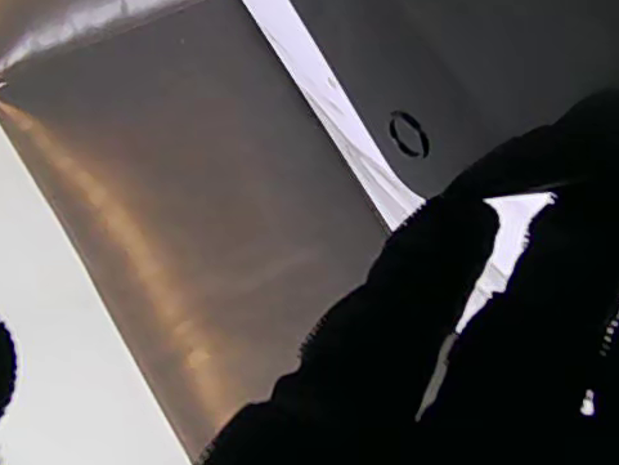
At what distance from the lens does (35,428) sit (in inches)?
16.42

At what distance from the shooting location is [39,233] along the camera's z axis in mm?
441

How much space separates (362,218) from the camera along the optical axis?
49.1cm

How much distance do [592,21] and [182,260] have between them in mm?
375

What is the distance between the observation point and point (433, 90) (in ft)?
0.49

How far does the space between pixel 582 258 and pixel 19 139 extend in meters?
0.41

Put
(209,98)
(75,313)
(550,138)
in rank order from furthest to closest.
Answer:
1. (209,98)
2. (75,313)
3. (550,138)

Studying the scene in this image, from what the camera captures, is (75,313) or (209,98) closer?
(75,313)

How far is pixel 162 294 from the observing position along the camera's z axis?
0.45 m

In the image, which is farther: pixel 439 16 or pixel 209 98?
pixel 209 98

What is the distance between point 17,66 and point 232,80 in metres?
0.14

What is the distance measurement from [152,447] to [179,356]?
0.180 feet

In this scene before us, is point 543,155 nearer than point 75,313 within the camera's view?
Yes

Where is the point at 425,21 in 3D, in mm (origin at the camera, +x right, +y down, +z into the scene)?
(23, -42, 138)

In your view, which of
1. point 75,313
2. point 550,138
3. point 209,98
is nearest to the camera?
point 550,138

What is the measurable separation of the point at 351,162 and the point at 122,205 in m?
0.15

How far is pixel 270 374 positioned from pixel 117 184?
155 mm

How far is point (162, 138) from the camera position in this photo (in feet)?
1.55

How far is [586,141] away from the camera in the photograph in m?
0.12

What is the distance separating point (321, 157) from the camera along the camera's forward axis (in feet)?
1.63

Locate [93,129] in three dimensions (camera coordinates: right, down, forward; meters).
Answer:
(-0.139, -0.068, 0.461)

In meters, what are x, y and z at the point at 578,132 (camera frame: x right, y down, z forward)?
(0.047, -0.018, 0.120)

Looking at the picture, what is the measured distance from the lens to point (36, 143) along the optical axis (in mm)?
450
